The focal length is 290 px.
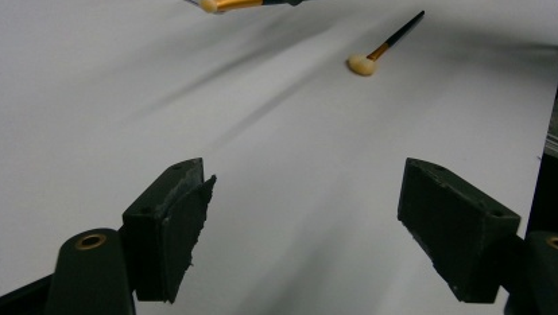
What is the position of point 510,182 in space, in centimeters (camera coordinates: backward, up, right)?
(-19.8, -1.7, 15.7)

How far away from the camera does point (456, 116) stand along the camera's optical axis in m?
0.235

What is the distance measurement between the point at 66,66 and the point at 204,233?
0.622ft

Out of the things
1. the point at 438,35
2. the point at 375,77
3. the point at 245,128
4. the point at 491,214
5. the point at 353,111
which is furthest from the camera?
the point at 438,35

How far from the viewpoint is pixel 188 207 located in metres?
0.082

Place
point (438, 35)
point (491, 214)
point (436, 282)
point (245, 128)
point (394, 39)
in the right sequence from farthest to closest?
1. point (438, 35)
2. point (394, 39)
3. point (245, 128)
4. point (436, 282)
5. point (491, 214)

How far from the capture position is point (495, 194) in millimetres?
190

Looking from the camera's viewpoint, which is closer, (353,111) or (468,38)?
(353,111)

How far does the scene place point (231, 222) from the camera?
163 mm

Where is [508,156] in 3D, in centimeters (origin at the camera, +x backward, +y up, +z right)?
(-21.2, 0.0, 16.8)

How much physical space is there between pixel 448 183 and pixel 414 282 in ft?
0.306

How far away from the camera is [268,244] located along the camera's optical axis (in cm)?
15.7

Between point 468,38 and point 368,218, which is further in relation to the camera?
point 468,38

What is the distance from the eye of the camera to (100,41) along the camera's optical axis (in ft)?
0.849

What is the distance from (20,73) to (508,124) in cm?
38.6

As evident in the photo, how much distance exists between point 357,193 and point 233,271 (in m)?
0.087

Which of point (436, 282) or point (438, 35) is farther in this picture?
point (438, 35)

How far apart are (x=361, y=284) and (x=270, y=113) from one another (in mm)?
130

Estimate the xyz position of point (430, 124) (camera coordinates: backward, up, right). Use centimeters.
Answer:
(-22.7, 2.6, 11.8)

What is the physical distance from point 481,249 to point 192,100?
201 millimetres

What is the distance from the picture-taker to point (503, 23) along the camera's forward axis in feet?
1.132

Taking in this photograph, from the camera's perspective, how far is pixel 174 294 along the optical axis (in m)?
0.073

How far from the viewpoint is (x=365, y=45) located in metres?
0.289
